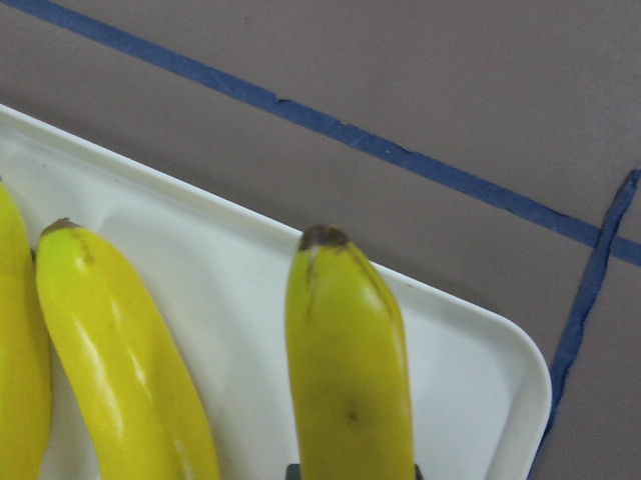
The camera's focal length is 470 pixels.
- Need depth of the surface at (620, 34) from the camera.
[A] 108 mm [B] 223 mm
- B
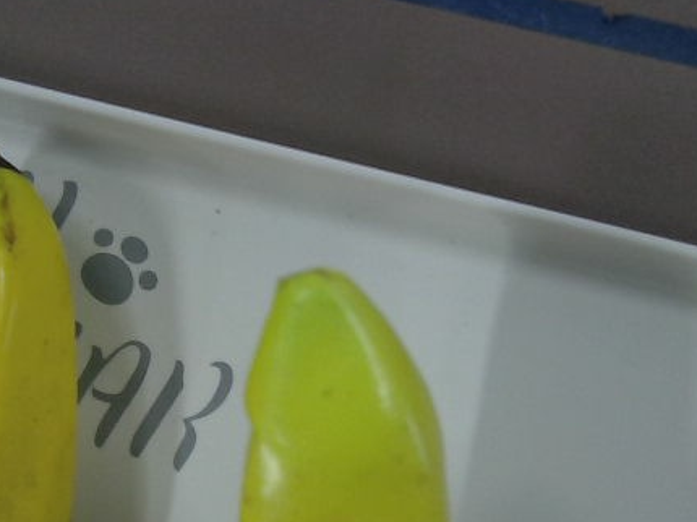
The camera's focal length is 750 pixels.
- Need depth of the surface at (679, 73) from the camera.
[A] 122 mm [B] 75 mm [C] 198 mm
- C
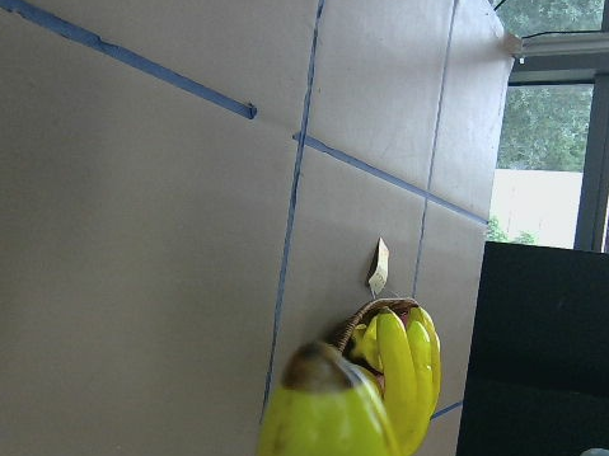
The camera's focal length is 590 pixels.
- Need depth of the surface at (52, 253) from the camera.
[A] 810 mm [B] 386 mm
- B
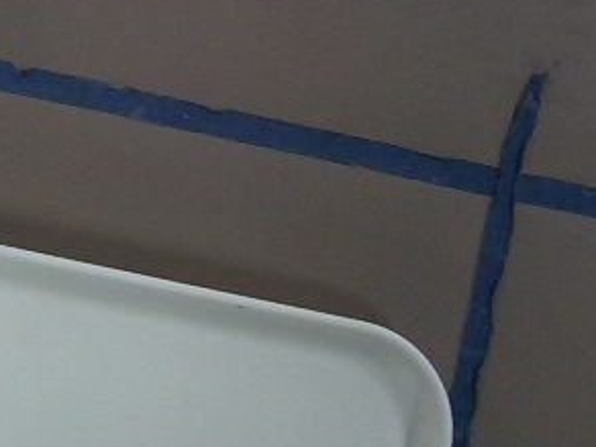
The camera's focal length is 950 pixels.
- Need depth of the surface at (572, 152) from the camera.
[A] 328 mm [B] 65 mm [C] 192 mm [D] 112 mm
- A
